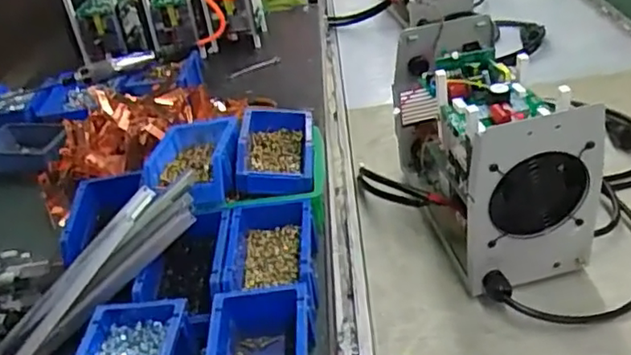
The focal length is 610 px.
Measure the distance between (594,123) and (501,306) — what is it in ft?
0.78

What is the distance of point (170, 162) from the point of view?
850 millimetres

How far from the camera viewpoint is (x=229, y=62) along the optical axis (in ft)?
4.58

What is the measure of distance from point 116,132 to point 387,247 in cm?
49.8

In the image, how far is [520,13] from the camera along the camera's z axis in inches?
60.87

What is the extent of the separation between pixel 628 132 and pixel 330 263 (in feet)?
1.65

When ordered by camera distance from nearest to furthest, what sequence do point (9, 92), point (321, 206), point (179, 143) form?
point (321, 206)
point (179, 143)
point (9, 92)

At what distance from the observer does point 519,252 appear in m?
0.68

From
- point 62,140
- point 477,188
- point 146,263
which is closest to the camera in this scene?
point 477,188

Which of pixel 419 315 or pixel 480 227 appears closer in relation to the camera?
pixel 480 227

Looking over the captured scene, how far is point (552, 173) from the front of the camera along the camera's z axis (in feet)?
2.05

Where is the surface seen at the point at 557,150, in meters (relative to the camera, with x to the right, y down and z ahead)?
(0.245, -0.027, 0.605)

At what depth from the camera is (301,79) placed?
1.31 m

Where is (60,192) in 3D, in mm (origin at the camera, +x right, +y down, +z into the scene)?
(-413, 23, 1004)

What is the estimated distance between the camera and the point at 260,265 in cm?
75.4

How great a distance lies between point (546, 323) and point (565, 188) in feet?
0.50

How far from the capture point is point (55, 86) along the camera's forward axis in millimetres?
1206

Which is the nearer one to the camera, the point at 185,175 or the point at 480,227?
the point at 480,227

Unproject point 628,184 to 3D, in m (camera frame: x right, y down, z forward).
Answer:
(0.452, 0.010, 0.859)

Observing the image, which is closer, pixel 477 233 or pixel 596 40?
pixel 477 233

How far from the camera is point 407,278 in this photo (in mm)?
790

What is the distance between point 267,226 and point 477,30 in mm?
387

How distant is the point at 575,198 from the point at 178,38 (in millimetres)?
1025
